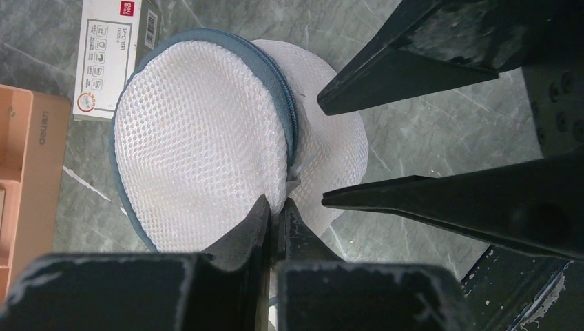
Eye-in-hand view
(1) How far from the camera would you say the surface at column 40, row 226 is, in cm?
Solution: 29 centimetres
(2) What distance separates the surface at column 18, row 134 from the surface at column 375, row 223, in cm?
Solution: 37 centimetres
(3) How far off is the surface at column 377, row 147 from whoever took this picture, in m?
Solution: 0.28 metres
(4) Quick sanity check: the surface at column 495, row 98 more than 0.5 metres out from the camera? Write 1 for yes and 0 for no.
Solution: 0
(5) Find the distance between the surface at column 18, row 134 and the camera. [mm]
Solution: 302 millimetres
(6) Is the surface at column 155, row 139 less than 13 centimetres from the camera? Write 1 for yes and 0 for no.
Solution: 0
